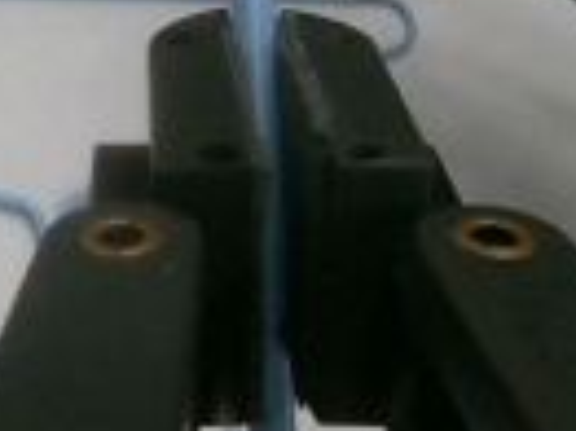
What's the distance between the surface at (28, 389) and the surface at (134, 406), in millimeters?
roughly 7 mm
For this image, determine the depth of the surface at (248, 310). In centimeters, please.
roughly 9.2 cm
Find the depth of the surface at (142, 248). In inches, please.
roughly 3.1 in
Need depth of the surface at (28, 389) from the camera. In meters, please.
roughly 0.061 m
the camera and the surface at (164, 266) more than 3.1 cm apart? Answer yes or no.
yes
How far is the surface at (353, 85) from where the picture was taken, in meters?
roughly 0.101 m
